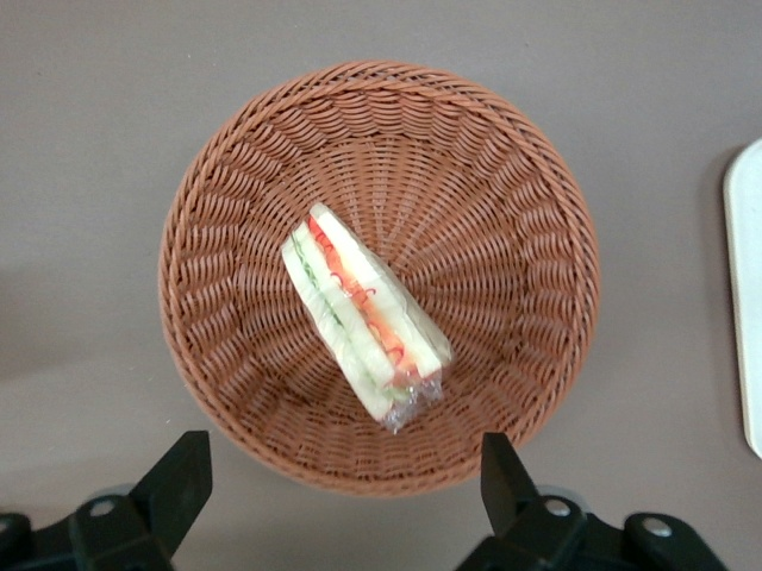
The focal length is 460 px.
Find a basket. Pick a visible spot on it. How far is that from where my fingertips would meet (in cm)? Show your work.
Where the fingertips would meet: pixel (349, 439), depth ~ 16.3 cm
Basket: pixel (443, 177), depth ~ 33.2 cm
Forward = object depth - fingertip depth = 33.2 - 16.3 = 16.9 cm
Right of the fingertips ~ 5.5 cm
Down from the fingertips ~ -13.4 cm
Distance = sqrt(forward**2 + right**2 + down**2) = sqrt(16.9**2 + 5.5**2 + (-13.4)**2) = 22.3 cm
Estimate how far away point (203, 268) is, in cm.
32.2
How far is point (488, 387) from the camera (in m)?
0.353
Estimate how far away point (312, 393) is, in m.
0.363
